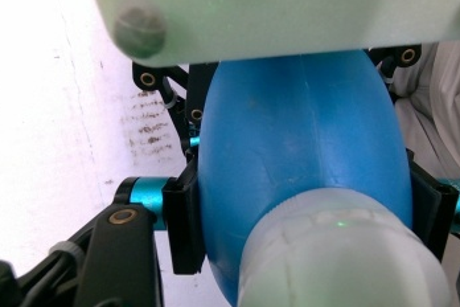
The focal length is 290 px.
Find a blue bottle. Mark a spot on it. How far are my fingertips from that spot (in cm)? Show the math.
Where the fingertips would meet: at (295, 174), depth ≈ 11.4 cm
Blue bottle: at (300, 134), depth ≈ 7.2 cm
Forward = object depth - fingertip depth = 7.2 - 11.4 = -4.2 cm
Right of the fingertips ≈ -0.2 cm
Down from the fingertips ≈ -1.3 cm
Total distance = √(forward² + right² + down²) = √((-4.2)² + (-0.2)² + (-1.3)²) = 4.4 cm
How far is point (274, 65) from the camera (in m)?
0.076
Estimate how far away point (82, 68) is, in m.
0.266
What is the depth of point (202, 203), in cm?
8.3
